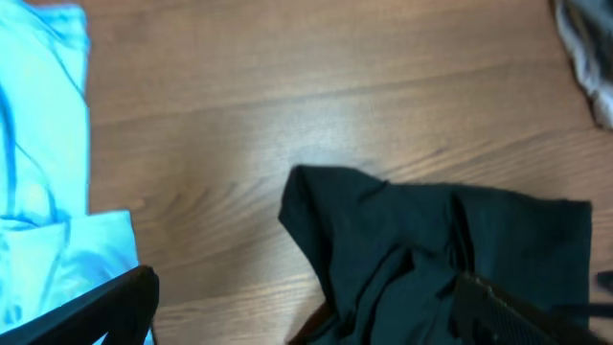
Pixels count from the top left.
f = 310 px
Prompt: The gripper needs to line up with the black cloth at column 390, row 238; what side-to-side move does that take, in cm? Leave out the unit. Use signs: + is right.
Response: 9.9

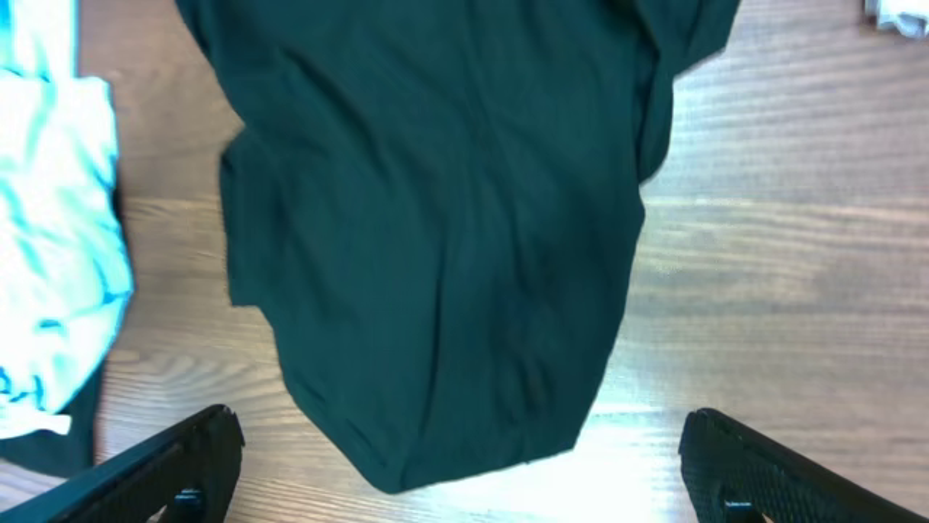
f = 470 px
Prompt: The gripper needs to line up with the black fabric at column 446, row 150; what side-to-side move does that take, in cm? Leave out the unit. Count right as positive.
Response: -1.4

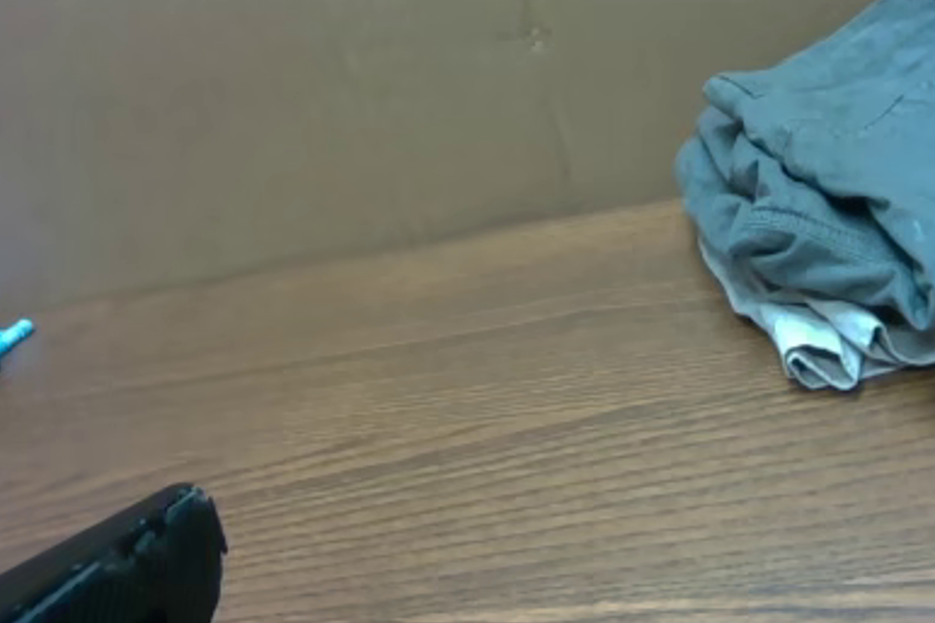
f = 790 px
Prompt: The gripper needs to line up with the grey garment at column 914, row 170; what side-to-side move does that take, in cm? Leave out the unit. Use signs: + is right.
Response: 15.4

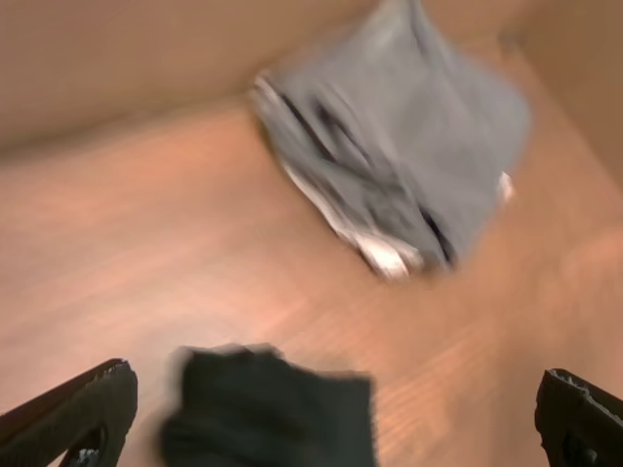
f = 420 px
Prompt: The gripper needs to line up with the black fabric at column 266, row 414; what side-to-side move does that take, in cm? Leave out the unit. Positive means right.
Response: -6.1

